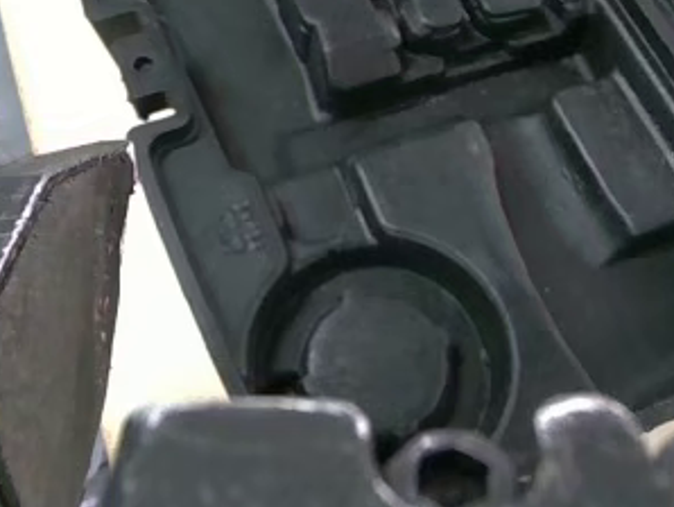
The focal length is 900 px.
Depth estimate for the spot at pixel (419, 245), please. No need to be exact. The range from the camera to the spot at pixel (419, 245) is 21 cm.
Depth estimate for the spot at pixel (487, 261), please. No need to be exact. The range from the camera to the spot at pixel (487, 261) is 20 cm.
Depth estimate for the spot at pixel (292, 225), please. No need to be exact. The range from the camera to the spot at pixel (292, 225) is 21 cm.
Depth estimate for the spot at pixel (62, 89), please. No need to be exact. The range from the camera to the spot at pixel (62, 89) is 24 cm.
